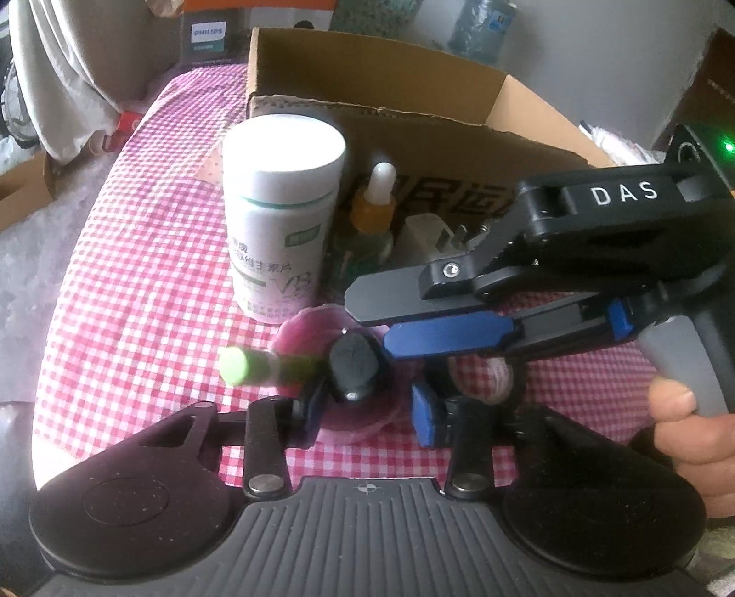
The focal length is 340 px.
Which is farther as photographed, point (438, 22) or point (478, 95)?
point (438, 22)

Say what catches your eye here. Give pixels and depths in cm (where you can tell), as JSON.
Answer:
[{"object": "open cardboard box", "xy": [367, 91], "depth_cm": 32.4}, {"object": "dropper bottle", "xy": [372, 224], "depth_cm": 16.0}, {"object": "pink bowl", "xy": [321, 330], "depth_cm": 16.3}, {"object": "black car key", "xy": [354, 365], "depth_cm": 13.9}, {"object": "green-tipped marker", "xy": [257, 365]}, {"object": "white pill bottle", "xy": [279, 216], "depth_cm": 12.8}]

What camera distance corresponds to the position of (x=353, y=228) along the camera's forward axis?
163 millimetres

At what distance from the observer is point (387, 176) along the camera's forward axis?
0.142 metres

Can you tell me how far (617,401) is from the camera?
21.7cm

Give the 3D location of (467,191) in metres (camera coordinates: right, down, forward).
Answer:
(0.065, -0.072, 0.212)

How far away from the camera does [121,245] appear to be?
195 mm

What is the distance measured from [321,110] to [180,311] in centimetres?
13.6

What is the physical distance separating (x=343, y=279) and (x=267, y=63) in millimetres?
252

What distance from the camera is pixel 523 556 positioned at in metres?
0.040

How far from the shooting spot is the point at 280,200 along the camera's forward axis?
122mm

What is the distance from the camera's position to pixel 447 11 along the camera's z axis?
114.9cm

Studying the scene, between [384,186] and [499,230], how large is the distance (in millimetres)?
74

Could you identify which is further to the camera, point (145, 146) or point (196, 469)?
point (145, 146)

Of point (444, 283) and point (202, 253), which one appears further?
point (202, 253)

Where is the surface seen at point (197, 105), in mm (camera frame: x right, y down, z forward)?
(-204, -233, 324)

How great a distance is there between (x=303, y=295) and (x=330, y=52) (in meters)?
0.264

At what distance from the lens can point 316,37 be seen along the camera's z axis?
26.0 cm
